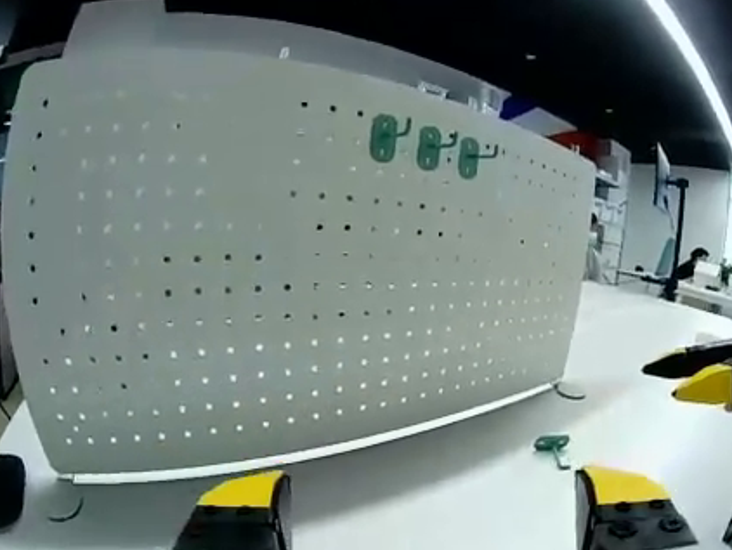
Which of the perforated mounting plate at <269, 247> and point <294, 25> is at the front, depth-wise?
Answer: perforated mounting plate at <269, 247>
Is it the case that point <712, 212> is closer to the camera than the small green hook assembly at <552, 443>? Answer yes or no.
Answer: No
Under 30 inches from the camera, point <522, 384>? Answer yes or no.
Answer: Yes
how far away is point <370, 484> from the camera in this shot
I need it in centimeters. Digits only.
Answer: 31.0
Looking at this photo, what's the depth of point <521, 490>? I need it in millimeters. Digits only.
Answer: 291
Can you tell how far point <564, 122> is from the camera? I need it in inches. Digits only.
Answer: 156.7
